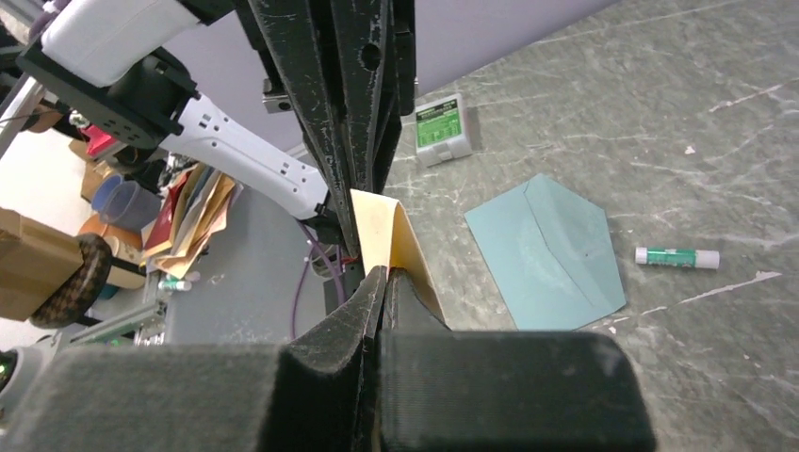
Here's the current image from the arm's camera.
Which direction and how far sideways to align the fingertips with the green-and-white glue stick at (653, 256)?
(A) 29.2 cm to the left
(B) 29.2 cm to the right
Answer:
B
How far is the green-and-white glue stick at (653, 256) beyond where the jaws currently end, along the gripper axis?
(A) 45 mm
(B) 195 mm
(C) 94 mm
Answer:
B
